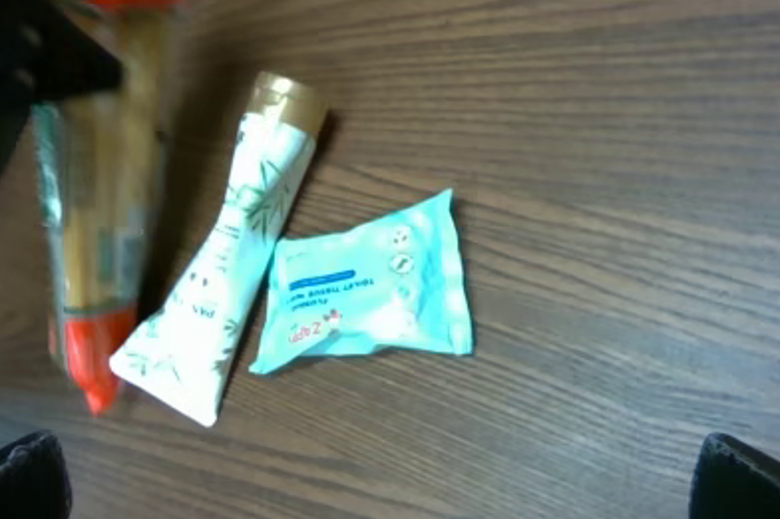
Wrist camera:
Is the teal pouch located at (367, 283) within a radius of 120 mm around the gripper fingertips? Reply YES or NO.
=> NO.
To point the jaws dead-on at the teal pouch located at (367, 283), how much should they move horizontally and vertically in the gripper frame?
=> Left by 6 mm / down by 96 mm.
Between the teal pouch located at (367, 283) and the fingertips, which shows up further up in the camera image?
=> The teal pouch located at (367, 283).
